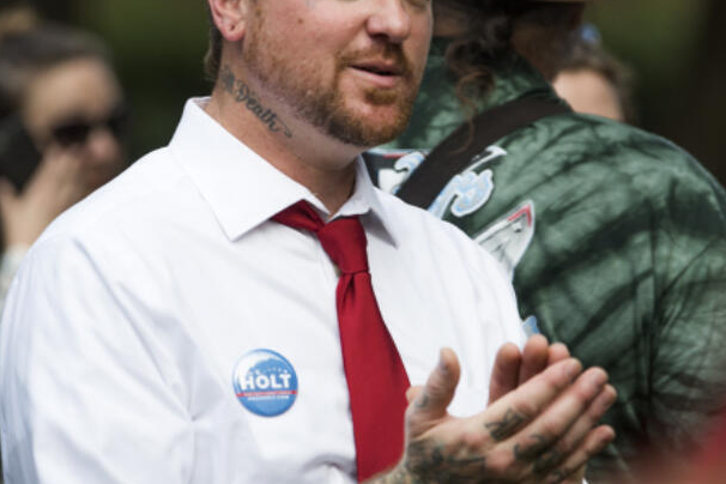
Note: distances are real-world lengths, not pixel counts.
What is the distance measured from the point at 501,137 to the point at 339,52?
1.18 m

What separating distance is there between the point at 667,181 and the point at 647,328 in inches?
9.9

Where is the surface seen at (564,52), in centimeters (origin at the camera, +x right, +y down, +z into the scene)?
(38, -36, 719)

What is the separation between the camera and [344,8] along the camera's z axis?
5322mm

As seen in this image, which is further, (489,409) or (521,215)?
(521,215)

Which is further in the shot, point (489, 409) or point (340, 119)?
point (340, 119)

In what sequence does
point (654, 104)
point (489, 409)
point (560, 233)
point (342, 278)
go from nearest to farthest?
point (489, 409), point (342, 278), point (560, 233), point (654, 104)

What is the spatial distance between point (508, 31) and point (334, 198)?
57.0 inches

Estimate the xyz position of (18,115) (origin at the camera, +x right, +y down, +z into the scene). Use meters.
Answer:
(-0.83, -0.30, 9.15)

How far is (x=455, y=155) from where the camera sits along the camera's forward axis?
658 cm

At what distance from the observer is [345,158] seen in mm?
5427

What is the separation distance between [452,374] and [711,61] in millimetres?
21805

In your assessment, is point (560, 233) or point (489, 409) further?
point (560, 233)

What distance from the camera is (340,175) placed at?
5.52m

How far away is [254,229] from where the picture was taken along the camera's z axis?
516 centimetres

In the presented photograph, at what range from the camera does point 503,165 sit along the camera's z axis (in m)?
6.40

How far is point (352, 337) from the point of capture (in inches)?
201

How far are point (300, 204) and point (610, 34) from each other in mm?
37896

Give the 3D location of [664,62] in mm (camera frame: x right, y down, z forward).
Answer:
(3476, -2067, 43905)

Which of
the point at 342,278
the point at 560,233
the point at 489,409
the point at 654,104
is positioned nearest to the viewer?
the point at 489,409

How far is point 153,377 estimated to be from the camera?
4.67 metres

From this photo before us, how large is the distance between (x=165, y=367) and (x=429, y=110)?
2.07 meters

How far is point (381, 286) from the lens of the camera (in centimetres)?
535
